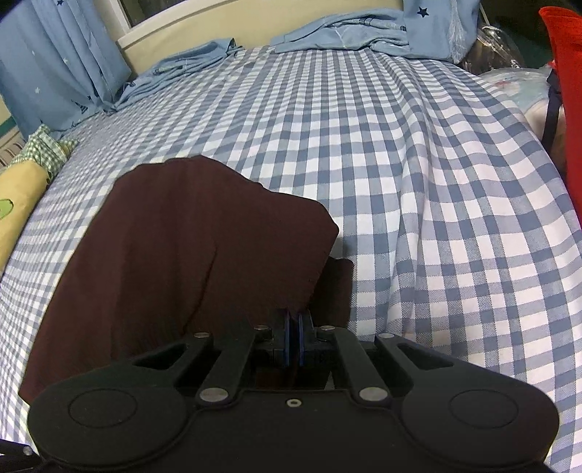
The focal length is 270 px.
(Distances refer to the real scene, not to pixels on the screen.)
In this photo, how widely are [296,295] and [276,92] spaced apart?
486 millimetres

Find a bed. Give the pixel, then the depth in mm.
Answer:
(418, 189), 251 mm

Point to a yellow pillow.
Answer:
(15,204)

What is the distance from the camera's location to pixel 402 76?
41.3cm

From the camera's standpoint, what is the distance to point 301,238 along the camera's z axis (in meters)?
0.187

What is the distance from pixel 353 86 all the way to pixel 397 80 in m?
0.089

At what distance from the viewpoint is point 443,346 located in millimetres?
186

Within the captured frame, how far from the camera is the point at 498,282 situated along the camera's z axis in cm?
19.8

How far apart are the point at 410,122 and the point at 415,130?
30 millimetres

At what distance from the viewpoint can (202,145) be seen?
431mm

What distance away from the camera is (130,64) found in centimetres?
82.2

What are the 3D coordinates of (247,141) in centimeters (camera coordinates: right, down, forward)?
(-7.4, -17.3, 40.0)

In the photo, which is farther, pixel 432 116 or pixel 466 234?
pixel 432 116

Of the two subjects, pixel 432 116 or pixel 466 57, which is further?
pixel 466 57

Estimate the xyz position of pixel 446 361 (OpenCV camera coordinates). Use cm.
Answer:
(4.6, 3.3, 6.9)

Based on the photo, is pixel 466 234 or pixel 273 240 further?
pixel 466 234

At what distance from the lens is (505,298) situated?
189 mm

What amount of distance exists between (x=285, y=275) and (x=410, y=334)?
112 mm

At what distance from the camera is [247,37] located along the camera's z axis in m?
0.793
